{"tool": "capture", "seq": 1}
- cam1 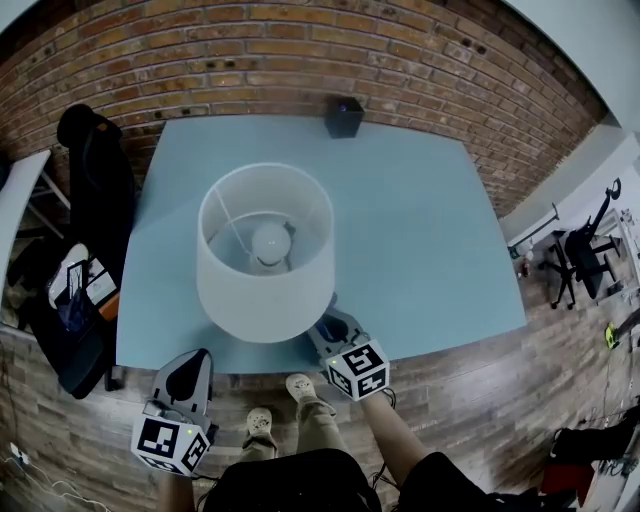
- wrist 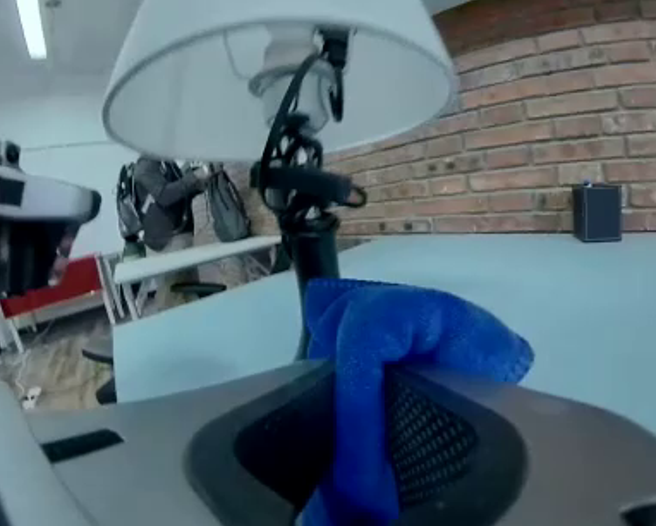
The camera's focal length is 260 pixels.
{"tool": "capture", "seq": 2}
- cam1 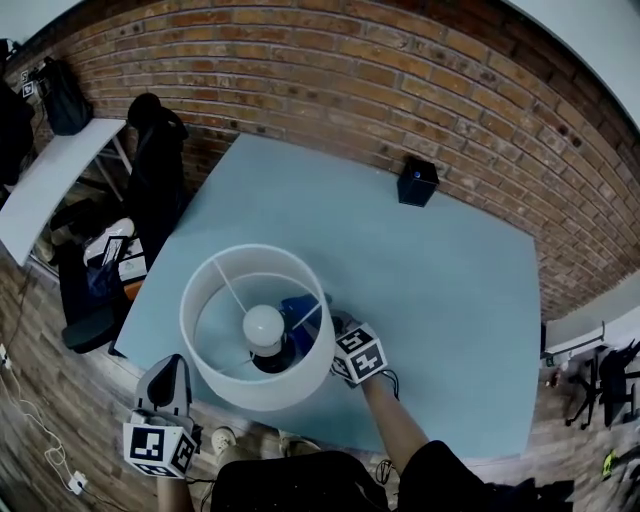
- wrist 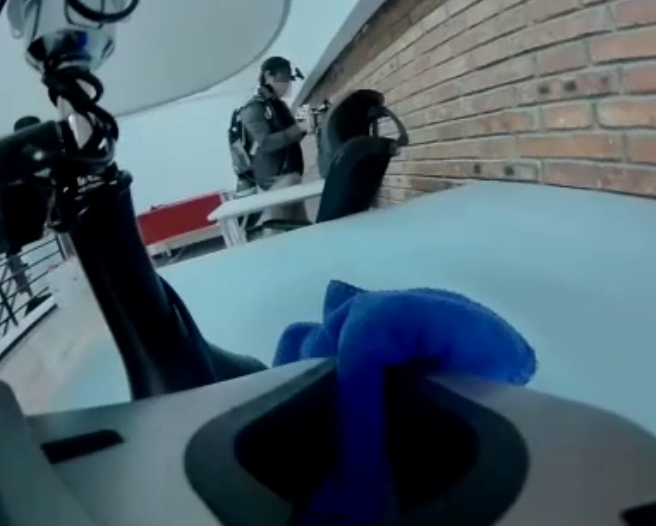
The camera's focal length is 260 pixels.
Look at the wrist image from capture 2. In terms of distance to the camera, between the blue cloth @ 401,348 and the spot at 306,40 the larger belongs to the spot at 306,40.
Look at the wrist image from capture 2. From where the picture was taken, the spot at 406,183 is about 100.6 centimeters away.
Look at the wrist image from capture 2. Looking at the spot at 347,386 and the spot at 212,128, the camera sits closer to the spot at 347,386.
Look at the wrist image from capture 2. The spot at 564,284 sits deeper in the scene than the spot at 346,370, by 7.0 centimeters.
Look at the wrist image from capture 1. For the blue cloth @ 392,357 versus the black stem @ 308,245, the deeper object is the black stem.
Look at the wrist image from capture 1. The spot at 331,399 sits 9.6 centimeters from the camera.
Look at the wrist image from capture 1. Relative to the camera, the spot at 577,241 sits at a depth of 41.8 centimeters.
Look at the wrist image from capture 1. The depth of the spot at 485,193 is 62.6 centimeters.
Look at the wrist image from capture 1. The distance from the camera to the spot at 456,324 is 9.5 centimeters.
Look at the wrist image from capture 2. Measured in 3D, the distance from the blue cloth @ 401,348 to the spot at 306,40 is 179.0 centimeters.
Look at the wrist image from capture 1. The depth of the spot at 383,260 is 58.0 centimeters.
